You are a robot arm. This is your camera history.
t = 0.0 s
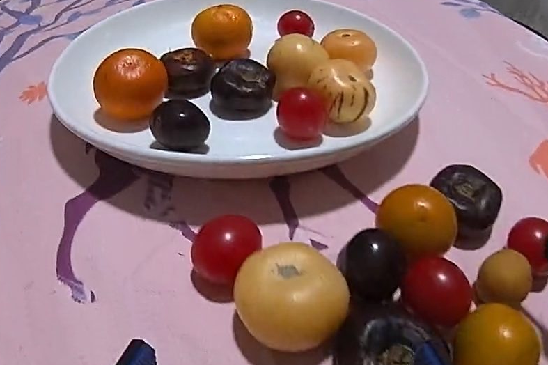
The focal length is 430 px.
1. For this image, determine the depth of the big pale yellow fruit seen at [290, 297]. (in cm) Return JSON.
{"value_cm": 14.9}
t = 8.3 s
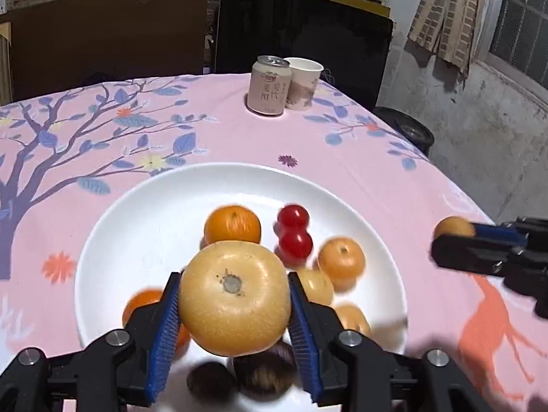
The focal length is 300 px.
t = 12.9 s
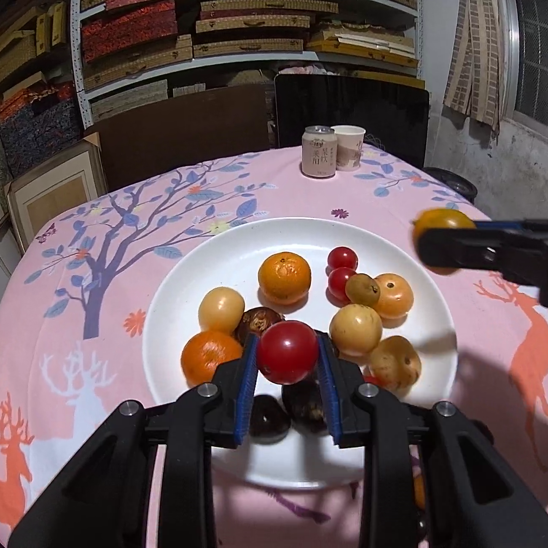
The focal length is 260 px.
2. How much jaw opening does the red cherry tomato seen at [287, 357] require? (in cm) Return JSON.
{"value_cm": 2.7}
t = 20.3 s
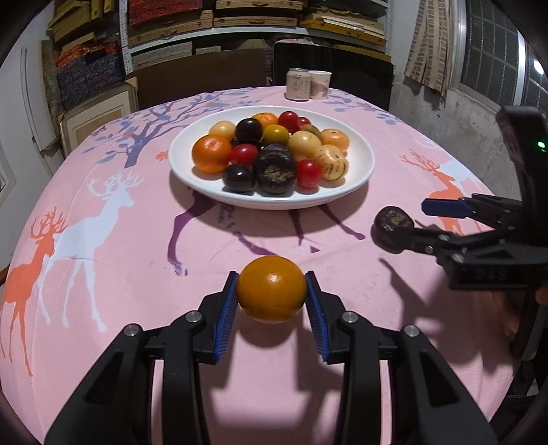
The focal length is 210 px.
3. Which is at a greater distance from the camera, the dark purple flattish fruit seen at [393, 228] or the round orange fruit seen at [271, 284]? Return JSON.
{"value": "dark purple flattish fruit"}
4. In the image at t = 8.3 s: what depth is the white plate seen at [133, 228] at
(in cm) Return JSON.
{"value_cm": 24.9}
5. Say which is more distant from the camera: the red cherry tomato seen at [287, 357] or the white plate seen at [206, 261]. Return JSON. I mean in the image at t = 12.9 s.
{"value": "white plate"}
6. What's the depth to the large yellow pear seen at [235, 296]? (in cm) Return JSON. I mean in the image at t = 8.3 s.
{"value_cm": 9.4}
